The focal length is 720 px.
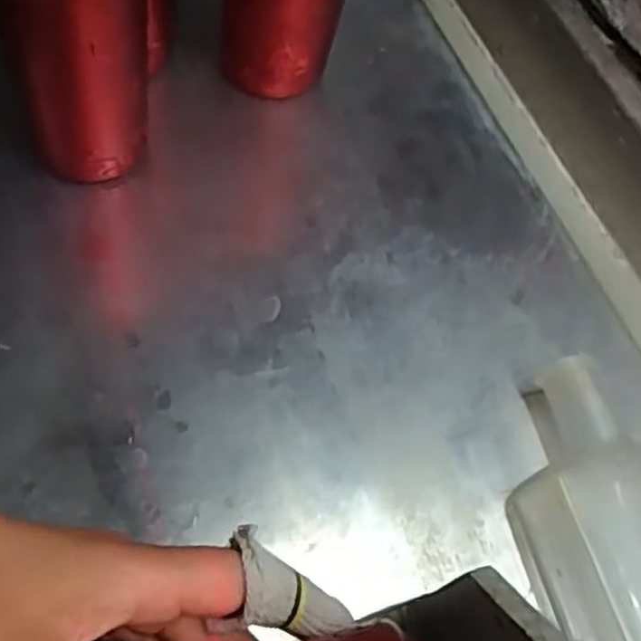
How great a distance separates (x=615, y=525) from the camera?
347 mm

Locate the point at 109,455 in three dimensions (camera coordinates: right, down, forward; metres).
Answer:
(-0.110, 0.070, 0.363)

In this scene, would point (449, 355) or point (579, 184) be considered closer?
point (449, 355)

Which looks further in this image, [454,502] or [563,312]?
[563,312]

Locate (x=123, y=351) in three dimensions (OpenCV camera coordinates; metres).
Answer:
(-0.111, 0.018, 0.394)

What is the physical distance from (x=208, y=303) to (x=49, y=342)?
0.094m

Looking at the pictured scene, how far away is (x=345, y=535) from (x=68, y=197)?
264 millimetres

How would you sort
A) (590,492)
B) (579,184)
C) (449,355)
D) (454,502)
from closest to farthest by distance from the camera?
(590,492), (454,502), (449,355), (579,184)

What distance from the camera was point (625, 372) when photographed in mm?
464

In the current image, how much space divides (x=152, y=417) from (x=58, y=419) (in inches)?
1.95

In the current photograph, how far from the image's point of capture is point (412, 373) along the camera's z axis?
42.3 cm

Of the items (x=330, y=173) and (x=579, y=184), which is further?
(x=579, y=184)

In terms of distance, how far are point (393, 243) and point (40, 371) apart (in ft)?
0.747

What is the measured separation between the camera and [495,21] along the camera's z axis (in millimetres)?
577

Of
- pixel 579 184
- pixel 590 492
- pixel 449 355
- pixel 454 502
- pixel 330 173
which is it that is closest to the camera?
pixel 590 492

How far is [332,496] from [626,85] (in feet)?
1.093

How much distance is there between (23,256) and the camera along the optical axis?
41.5 cm

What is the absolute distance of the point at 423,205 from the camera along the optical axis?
0.481 m

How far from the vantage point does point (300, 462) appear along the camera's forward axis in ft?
1.261

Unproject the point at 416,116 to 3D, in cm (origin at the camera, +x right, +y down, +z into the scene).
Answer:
(6.5, -14.3, 52.2)

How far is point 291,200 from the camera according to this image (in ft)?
1.527

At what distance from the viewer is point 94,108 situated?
405mm

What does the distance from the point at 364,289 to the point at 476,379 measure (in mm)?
83
